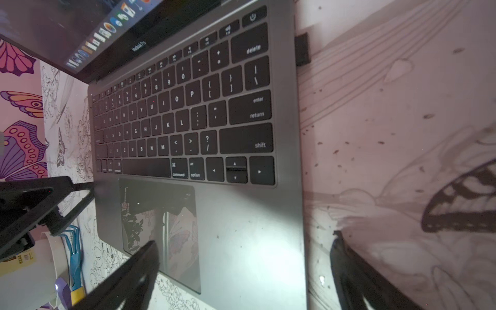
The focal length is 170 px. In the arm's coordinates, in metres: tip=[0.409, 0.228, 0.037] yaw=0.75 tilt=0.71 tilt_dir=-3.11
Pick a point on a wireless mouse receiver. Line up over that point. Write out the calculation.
Wireless mouse receiver: pixel (301, 49)
Going straight down, the gripper lands at: (262, 234)
Error right in the image ≈ 0.024 m
Error up in the image ≈ 0.105 m
Image right, in the arm's axes = (cos(yaw), sin(yaw)) = (cos(0.75), sin(0.75)) = (0.732, 0.682)
Image up, in the arm's axes = (-sin(yaw), cos(yaw)) = (-0.682, 0.732)
Move = error right × image right + error up × image up = 0.024 × (0.732, 0.682) + 0.105 × (-0.682, 0.732) = (-0.054, 0.093) m
Target = tip + move = (0.409, 0.228) + (-0.054, 0.093) = (0.355, 0.321) m
Length of the move = √((-0.054)² + 0.093²) = 0.108 m
Lined up before the move (within 0.02 m)? 0.108 ≥ 0.02, so no
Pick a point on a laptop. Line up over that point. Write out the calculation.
Laptop: pixel (241, 228)
Going straight down, the gripper lands at: (262, 234)
Error right in the image ≈ -0.016 m
Error up in the image ≈ 0.000 m
Image right, in the arm's axes = (cos(yaw), sin(yaw)) = (cos(0.75), sin(0.75)) = (0.732, 0.682)
Image up, in the arm's axes = (-sin(yaw), cos(yaw)) = (-0.682, 0.732)
Move = error right × image right + error up × image up = -0.016 × (0.732, 0.682) + 0.000 × (-0.682, 0.732) = (-0.012, -0.011) m
Target = tip + move = (0.409, 0.228) + (-0.012, -0.011) = (0.397, 0.217) m
Length of the move = √((-0.012)² + (-0.011)²) = 0.016 m
Lined up before the move (within 0.02 m)? 0.016 < 0.02, so yes
